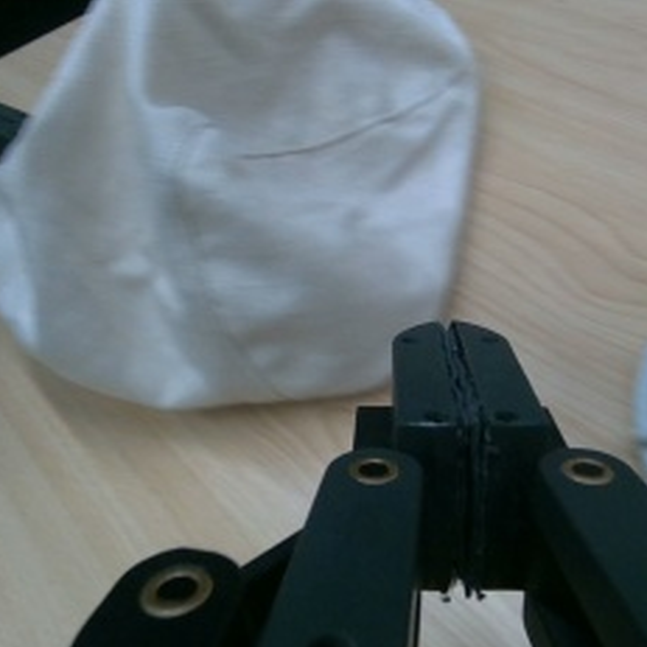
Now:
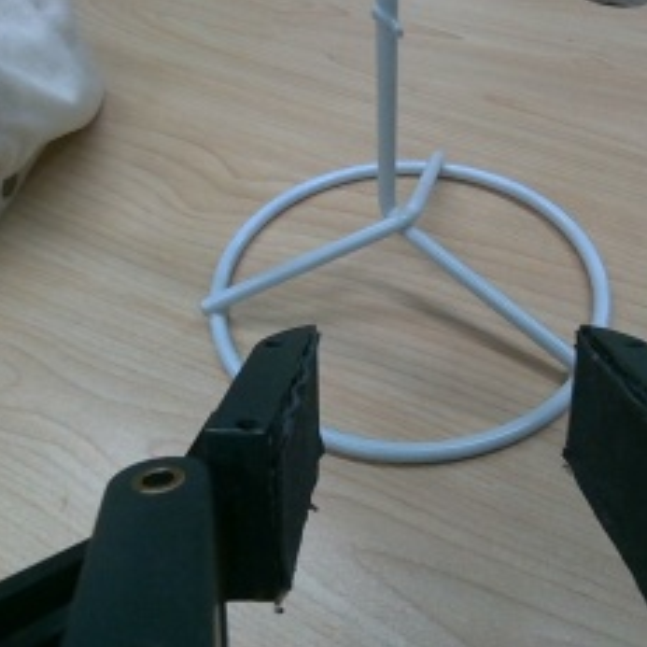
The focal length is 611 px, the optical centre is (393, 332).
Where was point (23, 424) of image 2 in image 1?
hidden
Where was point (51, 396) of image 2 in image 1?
hidden
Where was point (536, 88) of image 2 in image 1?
out of view
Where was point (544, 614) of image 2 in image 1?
out of view
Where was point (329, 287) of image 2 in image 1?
out of view
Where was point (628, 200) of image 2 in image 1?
out of view
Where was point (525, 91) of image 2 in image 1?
out of view
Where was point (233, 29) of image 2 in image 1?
[597, 58]
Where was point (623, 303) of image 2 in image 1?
out of view
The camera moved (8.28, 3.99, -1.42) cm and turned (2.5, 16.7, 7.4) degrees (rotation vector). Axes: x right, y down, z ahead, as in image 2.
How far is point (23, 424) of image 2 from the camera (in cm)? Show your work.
Match in image 1: hidden, so can't triangulate
Estimated depth ≈ 17.9 cm
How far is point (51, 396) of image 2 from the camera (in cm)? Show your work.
Match in image 1: hidden, so can't triangulate
Estimated depth ≈ 18.5 cm
